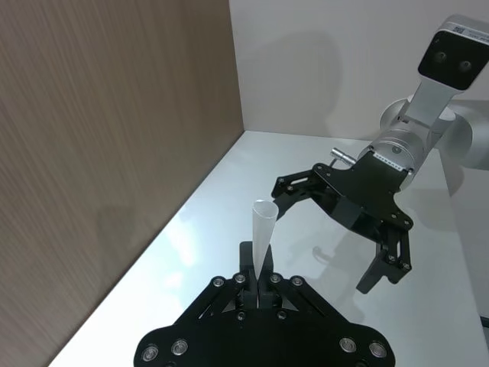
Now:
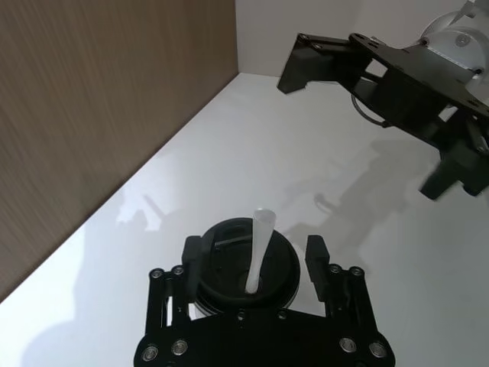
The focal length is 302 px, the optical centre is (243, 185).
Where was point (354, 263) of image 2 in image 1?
[347, 310]
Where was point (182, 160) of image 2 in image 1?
[199, 219]
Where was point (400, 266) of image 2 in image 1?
[387, 312]
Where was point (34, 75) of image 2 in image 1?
[87, 174]
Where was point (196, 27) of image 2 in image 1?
[207, 105]
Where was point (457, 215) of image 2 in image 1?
[439, 262]
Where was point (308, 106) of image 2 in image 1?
[307, 161]
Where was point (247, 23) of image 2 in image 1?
[250, 92]
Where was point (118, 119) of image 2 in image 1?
[146, 192]
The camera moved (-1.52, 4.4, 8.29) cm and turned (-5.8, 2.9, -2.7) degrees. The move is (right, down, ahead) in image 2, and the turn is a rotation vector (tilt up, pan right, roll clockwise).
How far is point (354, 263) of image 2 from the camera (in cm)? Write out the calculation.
Match in image 1: (347, 310)
Lens distortion: small
Without the rotation = (347, 310) rotated by (5.8, -2.9, 2.7) degrees = (322, 278)
Disparity in x = 322 - 354 = -32 px
Pixels from centre = 322 - 243 = 79 px
Depth = (focal length * move right - pixels from centre * move ahead) / disparity = (302 * (-1.52) - 79 * 8.29) / (-32) = (-459.04 - 654.91) / (-32) = -1113.95 / (-32) = 34.8 cm
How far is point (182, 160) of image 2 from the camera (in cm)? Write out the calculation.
Match in image 1: (199, 219)
Lens distortion: small
Without the rotation = (199, 219) rotated by (5.8, -2.9, 2.7) degrees = (183, 186)
Disparity in y = 186 - 160 = 26 px
Pixels from centre = 186 - 185 = 1 px
Depth = (focal length * move down - pixels from centre * move ahead) / disparity = (302 * 4.4 - 1 * 8.29) / 26 = (1328.8 - 8.29) / 26 = 1320.51 / 26 = 50.8 cm
